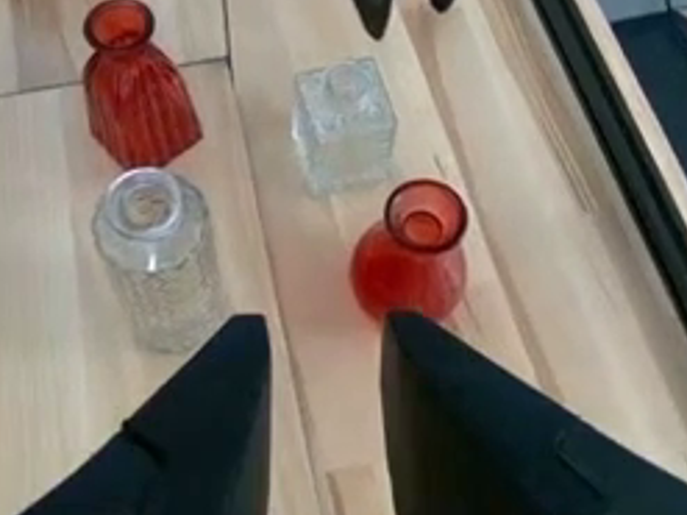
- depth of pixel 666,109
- Approximately 1634 mm.
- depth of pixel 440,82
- Approximately 635 mm.
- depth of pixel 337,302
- Approximately 565 mm.
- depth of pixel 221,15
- Approximately 647 mm.
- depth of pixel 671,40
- Approximately 1708 mm.
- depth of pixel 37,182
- Approximately 535 mm.
